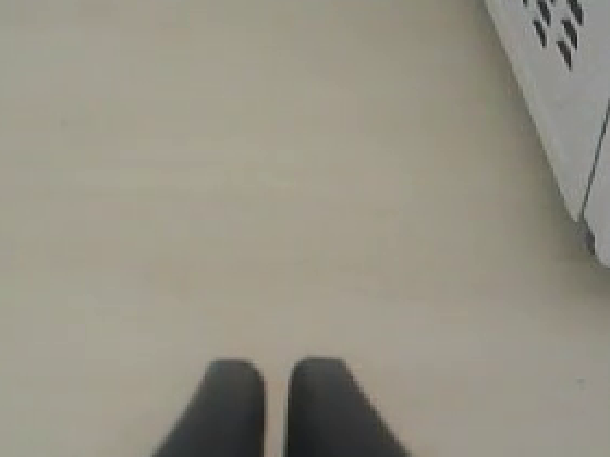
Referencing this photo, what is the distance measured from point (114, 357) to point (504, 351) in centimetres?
13.8

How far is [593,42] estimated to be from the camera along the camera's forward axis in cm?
41.0

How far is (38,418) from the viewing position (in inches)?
13.77

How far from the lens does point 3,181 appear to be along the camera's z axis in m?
0.456

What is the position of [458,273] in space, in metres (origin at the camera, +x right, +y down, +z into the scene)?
(0.060, 0.017, 0.421)

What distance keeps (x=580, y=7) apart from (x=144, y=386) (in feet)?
0.736

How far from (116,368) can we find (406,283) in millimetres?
116

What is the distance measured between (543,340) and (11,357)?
18.9 cm

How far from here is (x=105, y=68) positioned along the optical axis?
0.539 metres

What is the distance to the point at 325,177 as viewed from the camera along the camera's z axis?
0.470 meters

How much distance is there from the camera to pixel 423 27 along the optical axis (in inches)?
23.39

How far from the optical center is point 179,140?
48.8 centimetres

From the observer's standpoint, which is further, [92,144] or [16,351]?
[92,144]

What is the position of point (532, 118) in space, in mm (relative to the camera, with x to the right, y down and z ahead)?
(104, -50, 488)

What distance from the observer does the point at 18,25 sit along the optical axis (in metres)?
0.574

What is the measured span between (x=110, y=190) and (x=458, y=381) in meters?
0.172

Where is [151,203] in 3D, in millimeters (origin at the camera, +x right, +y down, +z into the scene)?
(-64, -11, 448)

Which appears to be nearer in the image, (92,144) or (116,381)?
(116,381)

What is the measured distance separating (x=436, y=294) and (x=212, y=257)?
88 millimetres

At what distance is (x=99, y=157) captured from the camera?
0.473m
